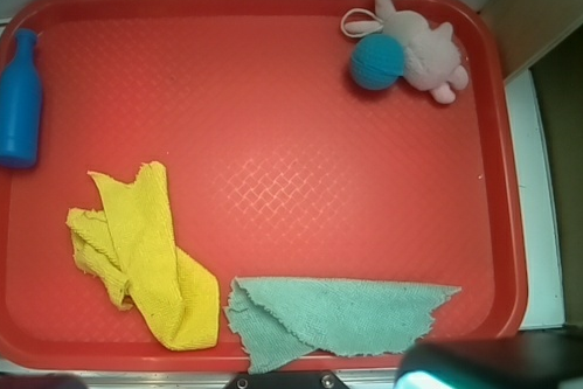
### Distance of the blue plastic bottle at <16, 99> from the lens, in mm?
286 millimeters

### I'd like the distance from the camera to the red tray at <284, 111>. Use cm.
31.0 centimeters

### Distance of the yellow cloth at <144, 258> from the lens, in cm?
28.8 centimeters

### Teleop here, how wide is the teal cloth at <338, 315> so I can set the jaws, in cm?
5.8 centimeters

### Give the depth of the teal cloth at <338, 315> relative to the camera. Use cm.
28.9 centimeters

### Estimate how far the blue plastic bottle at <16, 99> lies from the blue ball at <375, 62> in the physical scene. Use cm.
27.4 centimeters

